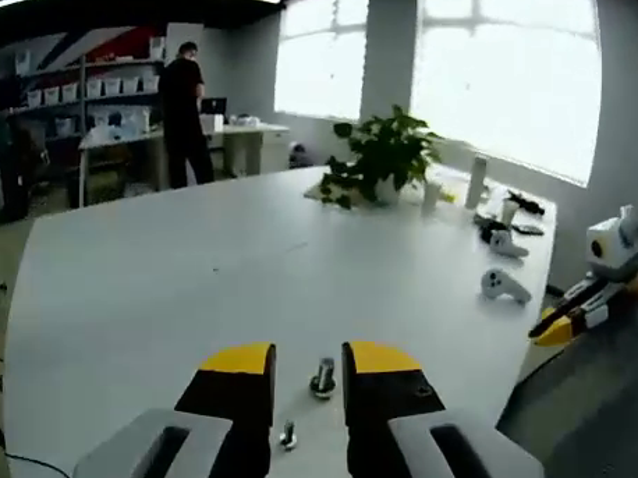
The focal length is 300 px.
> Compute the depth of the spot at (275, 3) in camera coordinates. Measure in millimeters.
The spot at (275, 3) sits about 3634 mm away.
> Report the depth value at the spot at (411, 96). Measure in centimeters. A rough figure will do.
The depth is 247 cm.
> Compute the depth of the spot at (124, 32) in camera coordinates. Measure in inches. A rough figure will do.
About 141 in from the camera.
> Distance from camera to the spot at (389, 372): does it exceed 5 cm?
yes
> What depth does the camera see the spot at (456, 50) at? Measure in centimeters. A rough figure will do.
I'd say 202 cm.
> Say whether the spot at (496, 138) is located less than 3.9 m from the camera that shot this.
yes
